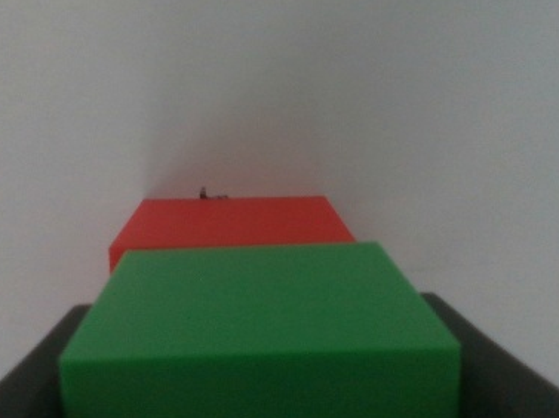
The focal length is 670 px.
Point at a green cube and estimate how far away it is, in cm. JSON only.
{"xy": [263, 347], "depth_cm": 9.0}
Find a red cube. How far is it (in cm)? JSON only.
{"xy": [229, 229], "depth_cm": 15.5}
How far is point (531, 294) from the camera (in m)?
0.186
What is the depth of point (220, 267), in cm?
12.4
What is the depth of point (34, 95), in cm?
17.4
